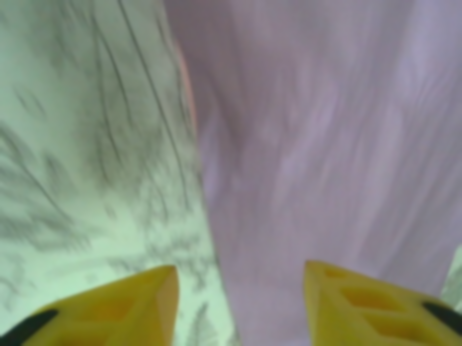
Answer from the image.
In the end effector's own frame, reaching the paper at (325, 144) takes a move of 4.7 cm to the right, 2.0 cm up and 7.4 cm forward.
